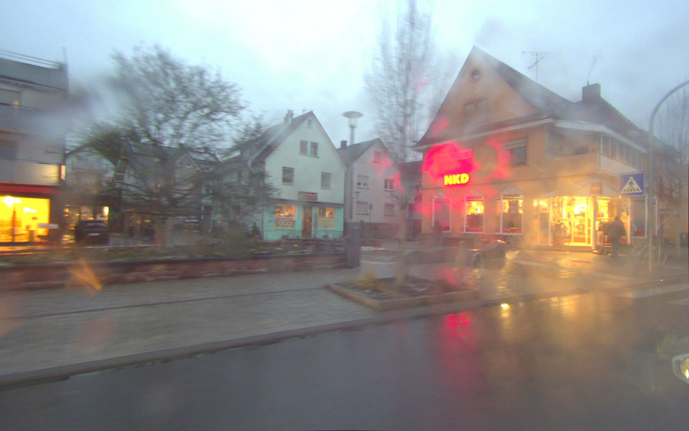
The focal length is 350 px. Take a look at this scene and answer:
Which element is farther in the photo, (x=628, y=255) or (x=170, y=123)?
(x=628, y=255)

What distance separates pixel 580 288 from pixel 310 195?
979 inches

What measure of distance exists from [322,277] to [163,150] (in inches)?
261

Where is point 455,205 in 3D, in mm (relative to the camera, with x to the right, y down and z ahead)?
(7656, -831, 25000)

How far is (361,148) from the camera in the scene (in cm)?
3541

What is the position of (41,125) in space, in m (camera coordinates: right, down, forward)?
(-17.07, -4.96, 19.73)

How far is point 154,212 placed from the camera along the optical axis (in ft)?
33.5

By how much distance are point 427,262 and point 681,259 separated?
1016 cm

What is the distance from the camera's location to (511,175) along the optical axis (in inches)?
862

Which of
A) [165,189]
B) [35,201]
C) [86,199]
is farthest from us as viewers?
[86,199]

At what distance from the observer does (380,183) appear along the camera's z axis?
37.2 metres

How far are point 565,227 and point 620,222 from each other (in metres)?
2.83

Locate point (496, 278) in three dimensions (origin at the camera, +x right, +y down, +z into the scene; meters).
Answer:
(3.88, 1.51, 9.20)

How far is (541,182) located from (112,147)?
20783mm

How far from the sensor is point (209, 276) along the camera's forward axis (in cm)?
867

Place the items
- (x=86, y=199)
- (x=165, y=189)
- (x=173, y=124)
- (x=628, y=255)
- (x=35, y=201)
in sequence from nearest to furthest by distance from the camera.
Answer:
(x=173, y=124) → (x=165, y=189) → (x=628, y=255) → (x=35, y=201) → (x=86, y=199)

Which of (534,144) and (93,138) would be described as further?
(534,144)

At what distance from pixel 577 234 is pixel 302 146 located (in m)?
21.5

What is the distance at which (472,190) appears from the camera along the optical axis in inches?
931

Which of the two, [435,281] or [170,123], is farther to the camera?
[170,123]

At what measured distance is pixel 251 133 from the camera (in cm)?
1140

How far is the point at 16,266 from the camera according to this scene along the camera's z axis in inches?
276

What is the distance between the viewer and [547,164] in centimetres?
2023
